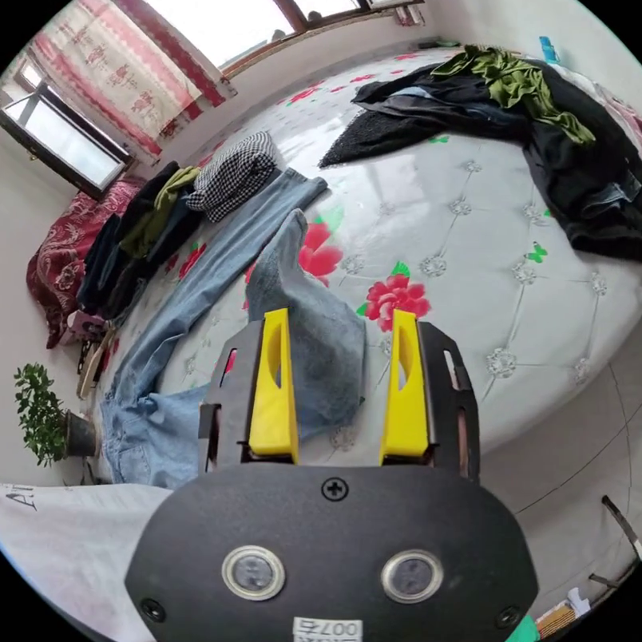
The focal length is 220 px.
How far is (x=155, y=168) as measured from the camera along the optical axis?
1208 mm

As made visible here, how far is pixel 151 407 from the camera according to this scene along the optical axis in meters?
0.404

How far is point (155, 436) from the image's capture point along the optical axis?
37.6cm

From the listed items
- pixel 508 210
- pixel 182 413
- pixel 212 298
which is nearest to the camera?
pixel 508 210

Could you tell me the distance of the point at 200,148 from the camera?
1215 mm

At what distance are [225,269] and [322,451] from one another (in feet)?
1.322

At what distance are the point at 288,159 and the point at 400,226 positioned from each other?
466 mm

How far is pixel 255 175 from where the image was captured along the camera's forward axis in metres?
0.512

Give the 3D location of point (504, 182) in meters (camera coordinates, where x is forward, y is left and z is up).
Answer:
(0.245, -0.294, 0.223)

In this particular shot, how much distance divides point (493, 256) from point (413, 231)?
0.381 ft

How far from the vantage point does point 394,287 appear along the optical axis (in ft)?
0.892

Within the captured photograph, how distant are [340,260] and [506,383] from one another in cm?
26.8

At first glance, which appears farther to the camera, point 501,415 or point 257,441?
point 501,415

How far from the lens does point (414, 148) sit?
35.4 centimetres

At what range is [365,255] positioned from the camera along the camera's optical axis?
0.310m

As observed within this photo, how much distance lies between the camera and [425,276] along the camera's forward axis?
0.258 meters

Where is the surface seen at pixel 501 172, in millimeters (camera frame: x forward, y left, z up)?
(252, -303, 251)

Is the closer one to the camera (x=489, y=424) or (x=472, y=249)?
(x=489, y=424)

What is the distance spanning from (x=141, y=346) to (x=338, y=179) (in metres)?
0.650

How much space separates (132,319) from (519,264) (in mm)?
1101

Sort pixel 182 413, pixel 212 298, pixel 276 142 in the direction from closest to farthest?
1. pixel 182 413
2. pixel 212 298
3. pixel 276 142

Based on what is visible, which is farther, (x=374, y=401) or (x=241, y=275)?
(x=241, y=275)

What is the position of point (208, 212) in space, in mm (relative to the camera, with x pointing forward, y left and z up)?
(569, 334, 315)
